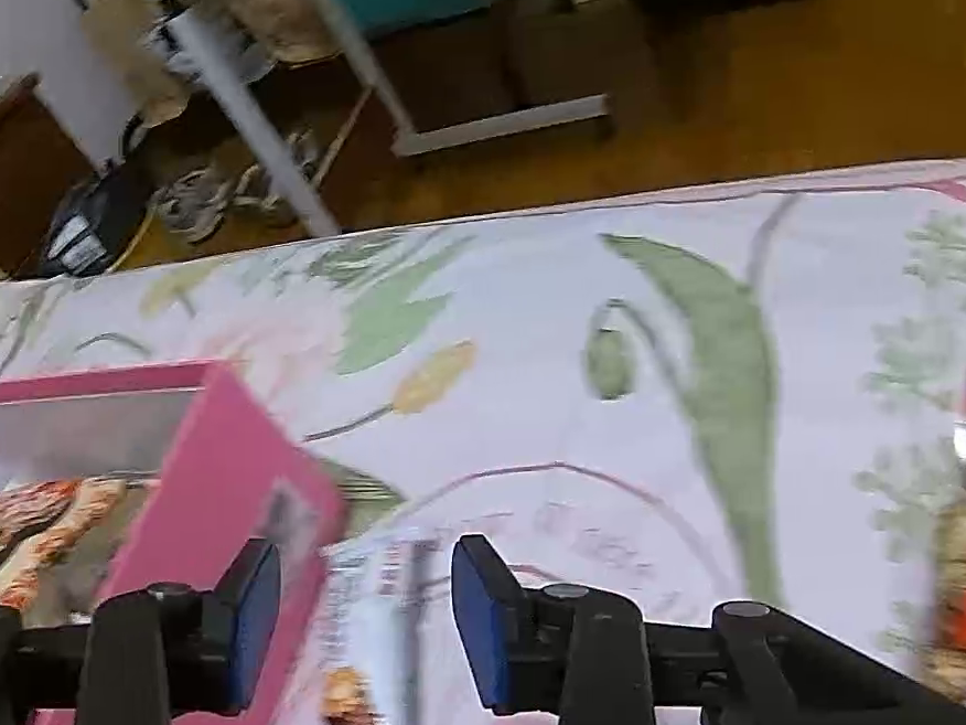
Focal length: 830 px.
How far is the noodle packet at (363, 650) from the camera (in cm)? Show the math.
Real size ≈ 3.6 cm
Endpoints: (326, 649), (418, 652)
Size in the image = sqrt((418 - 326)^2 + (652 - 649)^2) = 92 px
Depth = focal length * real size / size in the image = 830 * 3.6 / 92 = 32.5 cm
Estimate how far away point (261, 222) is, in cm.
155.1
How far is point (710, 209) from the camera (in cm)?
40.2
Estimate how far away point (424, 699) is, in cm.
30.1
